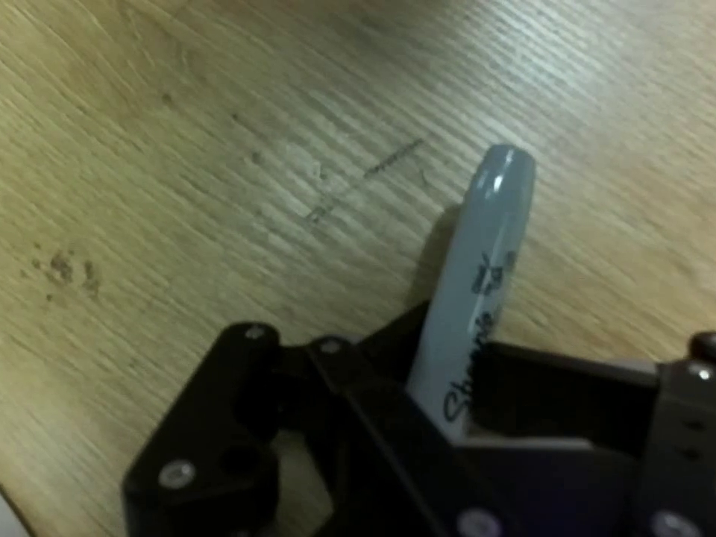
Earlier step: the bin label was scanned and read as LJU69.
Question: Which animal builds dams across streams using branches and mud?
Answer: The beaver

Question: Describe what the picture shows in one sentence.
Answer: A black gripper is around a grey Sharpie marker above a light brown wood-grain surface with a few dark marks on it.

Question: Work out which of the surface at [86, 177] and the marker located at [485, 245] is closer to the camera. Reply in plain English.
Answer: Measured from the camera, the closer of the surface at [86, 177] and the marker located at [485, 245] is the marker located at [485, 245].

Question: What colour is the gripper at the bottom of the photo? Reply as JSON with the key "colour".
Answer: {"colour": "black"}

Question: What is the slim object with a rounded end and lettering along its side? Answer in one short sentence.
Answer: It is a Sharpie marker.

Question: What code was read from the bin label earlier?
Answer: LJU69

